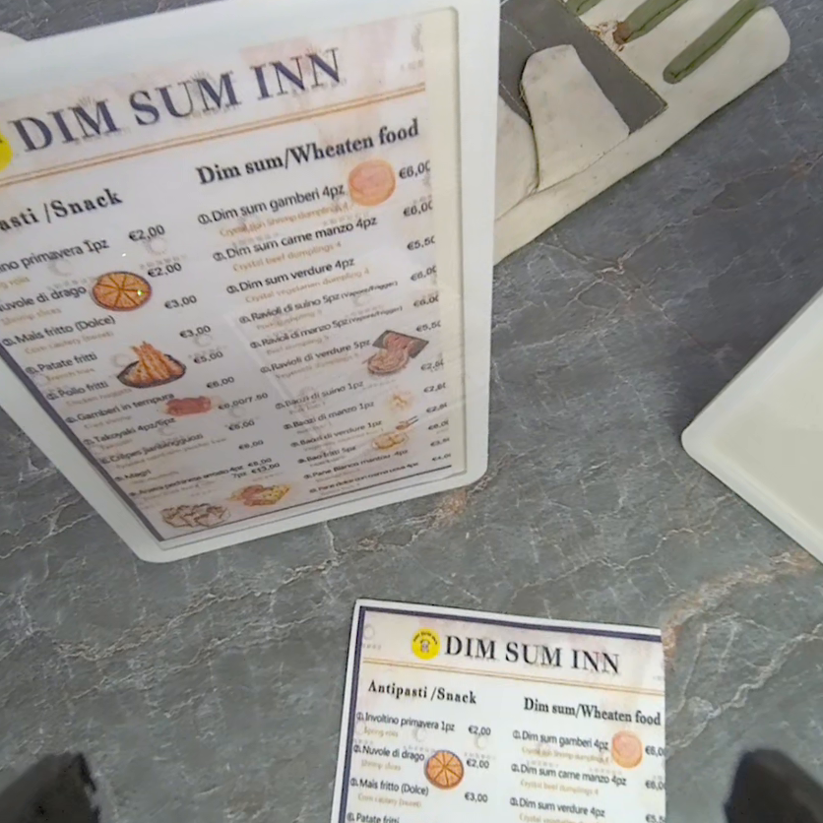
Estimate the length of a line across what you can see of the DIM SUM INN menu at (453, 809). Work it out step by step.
True size: about 14.0 cm
Endpoints: (334, 809), (663, 809)
Size in the image = 663 - 334 = 329 px
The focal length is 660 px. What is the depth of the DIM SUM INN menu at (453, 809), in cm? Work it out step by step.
Distance from the camera = focal length * true size / size in the image = 660 * 14.0 / 329 = 28.1 cm
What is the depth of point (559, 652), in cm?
30.1
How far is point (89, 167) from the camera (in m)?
0.166
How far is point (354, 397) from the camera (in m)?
0.257
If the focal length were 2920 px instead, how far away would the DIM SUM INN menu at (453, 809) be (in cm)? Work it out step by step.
Distance from the camera = focal length * true size / size in the image = 2920 * 14.0 / 329 = 124.3 cm
